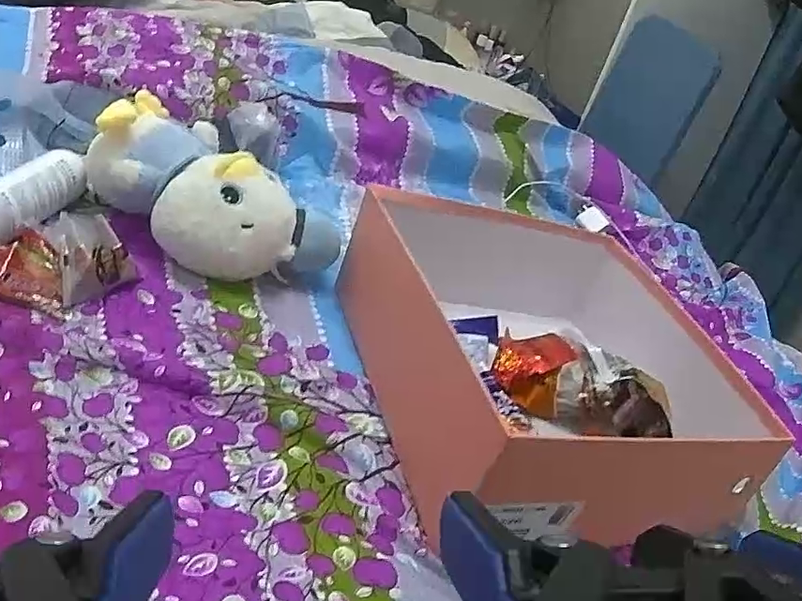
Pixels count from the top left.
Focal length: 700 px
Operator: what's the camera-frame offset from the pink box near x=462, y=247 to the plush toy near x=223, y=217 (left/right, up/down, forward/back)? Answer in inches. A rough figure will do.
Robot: left 9, up 0 and back 4
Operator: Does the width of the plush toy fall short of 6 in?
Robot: Yes
